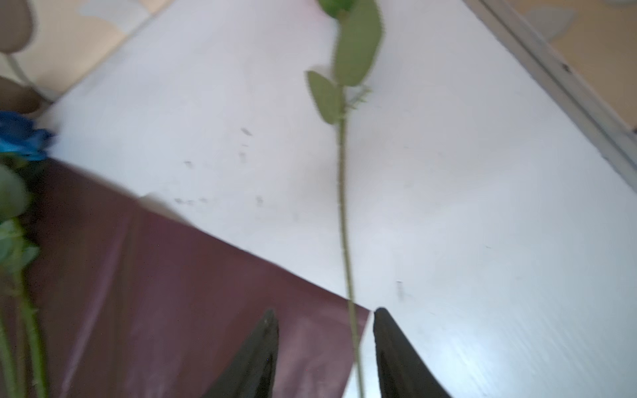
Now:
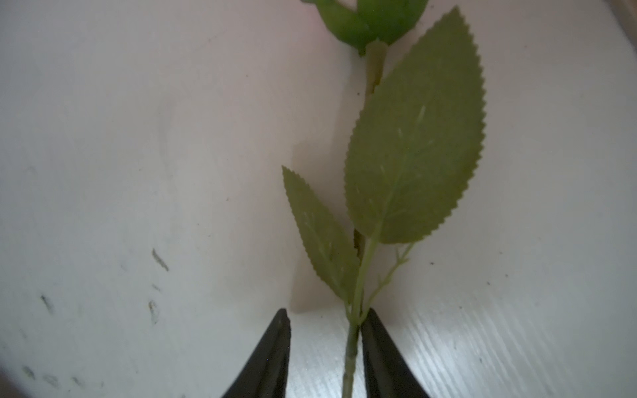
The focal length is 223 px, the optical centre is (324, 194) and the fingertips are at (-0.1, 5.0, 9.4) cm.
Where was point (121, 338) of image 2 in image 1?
[227, 172]
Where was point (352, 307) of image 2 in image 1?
[335, 120]
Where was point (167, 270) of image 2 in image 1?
[250, 135]
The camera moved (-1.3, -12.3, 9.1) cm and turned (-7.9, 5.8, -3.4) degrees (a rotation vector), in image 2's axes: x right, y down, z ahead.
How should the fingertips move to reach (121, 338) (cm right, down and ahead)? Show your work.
In image 1: (227, 172)
Lens distortion: small
With the camera's turn undone = (227, 172) rotated by (7.9, -5.8, 3.4) degrees = (198, 131)
Parallax in y = 131 - 338 = -207 px
Pixels from centre = 131 - 194 = -63 px
Depth = (focal length * move down - pixels from centre * move ahead) / parallax = (223 * (-12.3) - (-63) * 9.1) / (-207) = (-2742.9 - (-573.3)) / (-207) = -2169.6 / (-207) = 10.5 cm
Right of the camera ≈ -9.6 cm
Down from the camera ≈ 6.4 cm
From the fingertips = (right, down, depth) - fingertips = (-9.6, 6.4, 10.5) - (-0.1, 5.0, 9.4) = (-9.5, 1.4, 1.1) cm
Between the fingers? no
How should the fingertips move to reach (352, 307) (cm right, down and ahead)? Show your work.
In image 1: (335, 120)
Lens distortion: small
With the camera's turn undone = (335, 120) rotated by (7.9, -5.8, 3.4) degrees = (318, 84)
Parallax in y = 84 - 307 = -223 px
Pixels from centre = 84 - 194 = -110 px
Depth = (focal length * move down - pixels from centre * move ahead) / parallax = (223 * (-12.3) - (-110) * 9.1) / (-223) = (-2742.9 - (-1001)) / (-223) = -1741.9 / (-223) = 7.8 cm
Right of the camera ≈ 1.0 cm
Down from the camera ≈ 3.7 cm
From the fingertips = (right, down, depth) - fingertips = (1.0, 3.7, 7.8) - (-0.1, 5.0, 9.4) = (1.1, -1.3, -1.6) cm
Between the fingers? no
